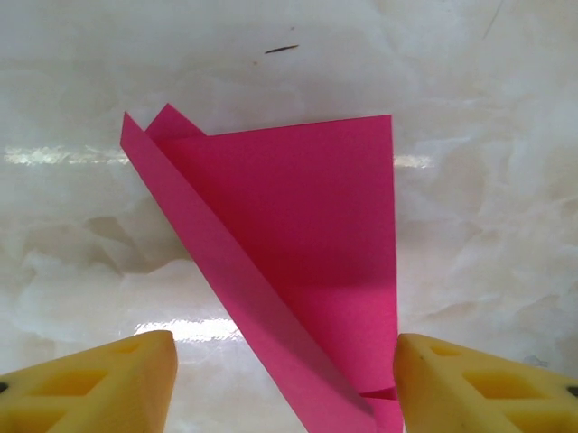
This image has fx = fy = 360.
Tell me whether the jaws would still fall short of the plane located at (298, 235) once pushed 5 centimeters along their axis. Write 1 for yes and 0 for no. 0
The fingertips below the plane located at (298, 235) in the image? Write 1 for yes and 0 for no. 1
